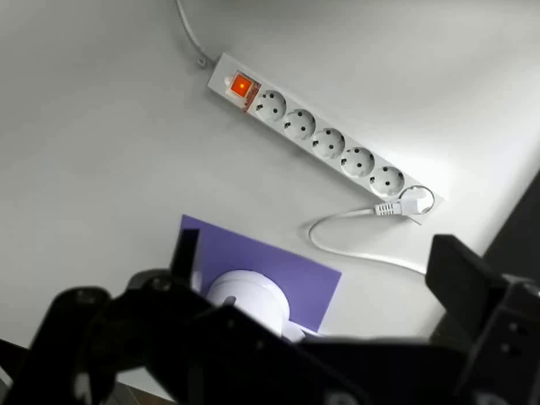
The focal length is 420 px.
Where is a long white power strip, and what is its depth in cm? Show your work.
Pixel: (315, 132)
Edge pixels: (214, 69), (403, 190)
Size in the image = √((403 - 214)² + (190 - 69)²) = 224 px
Actual size ≈ 27.8 cm
Distance from the camera = focal length × actual size / size in the image = 420 × 27.8 / 224 = 52.1 cm
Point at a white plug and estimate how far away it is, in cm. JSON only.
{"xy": [416, 200], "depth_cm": 50.3}
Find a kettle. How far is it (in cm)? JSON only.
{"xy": [250, 296], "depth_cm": 62.2}
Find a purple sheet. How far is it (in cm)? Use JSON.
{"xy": [292, 271], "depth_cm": 65.0}
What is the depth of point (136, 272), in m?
0.743
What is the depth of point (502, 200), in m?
0.528
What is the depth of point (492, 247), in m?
0.549
